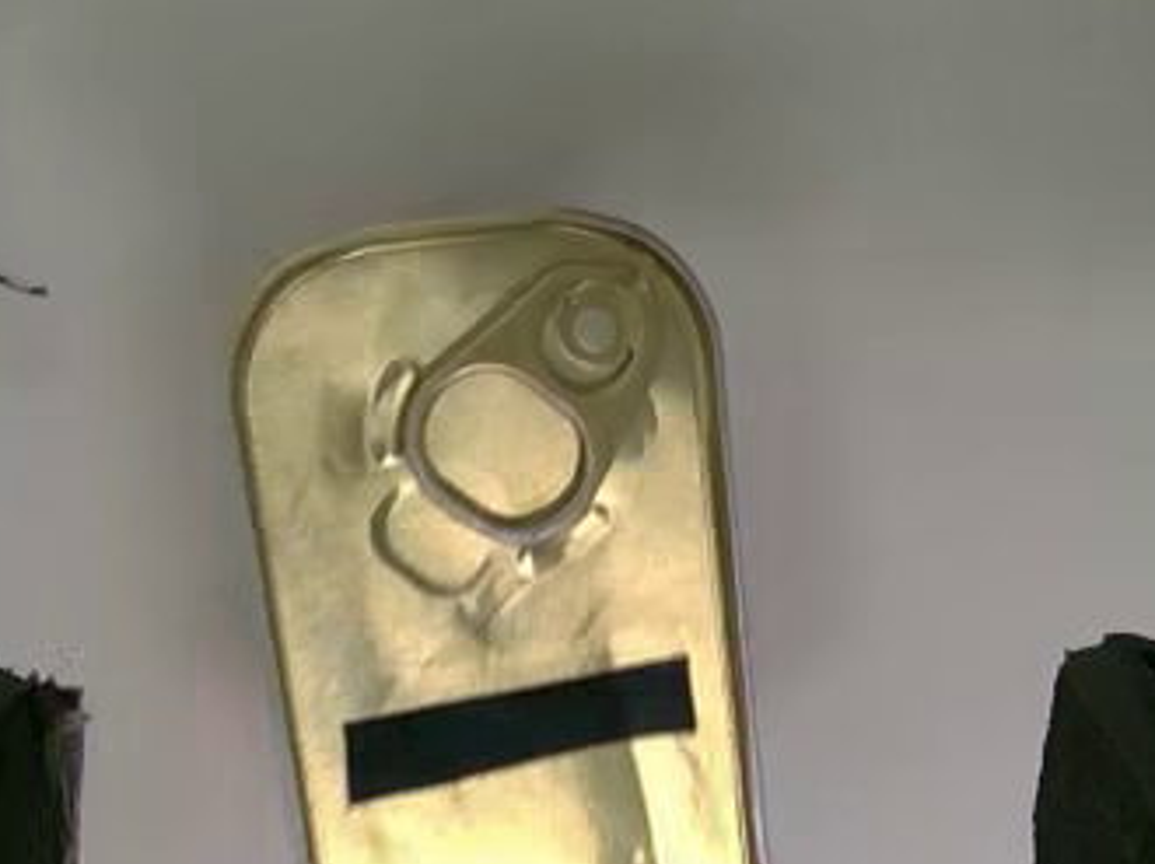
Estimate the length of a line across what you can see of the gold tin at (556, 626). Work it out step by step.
Real span ≈ 4.9 cm
Edges: (280, 666), (738, 600)
Span in pixels = √((738 − 280)² + (666 − 600)²) = 463 px
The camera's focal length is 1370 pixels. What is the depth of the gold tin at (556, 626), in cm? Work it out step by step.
Distance from the camera = focal length × real span ÷ span in pixels = 1370 × 4.9 ÷ 463 = 14.5 cm
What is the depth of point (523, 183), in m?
0.18
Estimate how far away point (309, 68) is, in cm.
17.6
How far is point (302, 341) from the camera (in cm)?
13.4
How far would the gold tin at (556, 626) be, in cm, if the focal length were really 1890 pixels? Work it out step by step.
Distance from the camera = focal length × real span ÷ span in pixels = 1890 × 4.9 ÷ 463 = 20.0 cm
